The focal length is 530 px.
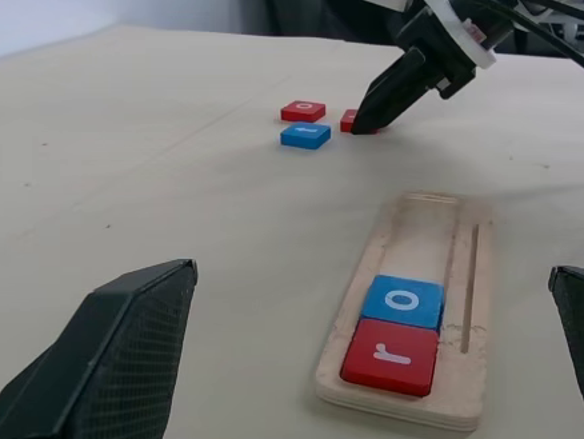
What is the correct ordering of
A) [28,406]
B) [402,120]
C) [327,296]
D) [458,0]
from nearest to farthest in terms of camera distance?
[28,406]
[327,296]
[458,0]
[402,120]

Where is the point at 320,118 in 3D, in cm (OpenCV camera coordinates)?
(2.7, -9.2, 48.7)

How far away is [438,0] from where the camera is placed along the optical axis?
0.37 m

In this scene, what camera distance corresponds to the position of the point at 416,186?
37.0cm

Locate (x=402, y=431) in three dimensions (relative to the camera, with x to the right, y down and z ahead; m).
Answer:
(0.040, 0.078, 0.187)

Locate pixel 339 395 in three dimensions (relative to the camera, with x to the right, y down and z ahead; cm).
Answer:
(1.8, 6.6, 19.3)

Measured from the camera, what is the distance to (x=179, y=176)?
1.303 ft

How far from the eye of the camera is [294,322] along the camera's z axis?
0.24m

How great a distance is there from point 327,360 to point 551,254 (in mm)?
156

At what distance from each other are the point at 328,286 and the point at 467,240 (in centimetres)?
8.4

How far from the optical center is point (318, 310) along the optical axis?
0.827 ft

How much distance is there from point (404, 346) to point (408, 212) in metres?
0.13

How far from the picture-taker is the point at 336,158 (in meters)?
0.42

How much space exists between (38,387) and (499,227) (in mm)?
294

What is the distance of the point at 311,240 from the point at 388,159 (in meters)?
0.14

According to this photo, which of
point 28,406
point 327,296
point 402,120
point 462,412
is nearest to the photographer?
point 28,406

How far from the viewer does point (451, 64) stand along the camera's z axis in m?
0.38

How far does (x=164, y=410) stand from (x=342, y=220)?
25.2 centimetres

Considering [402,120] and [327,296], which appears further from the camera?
[402,120]

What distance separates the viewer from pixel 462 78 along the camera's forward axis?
38.2 centimetres

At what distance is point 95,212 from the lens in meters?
0.35

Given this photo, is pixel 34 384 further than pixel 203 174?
No

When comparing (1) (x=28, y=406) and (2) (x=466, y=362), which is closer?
(1) (x=28, y=406)
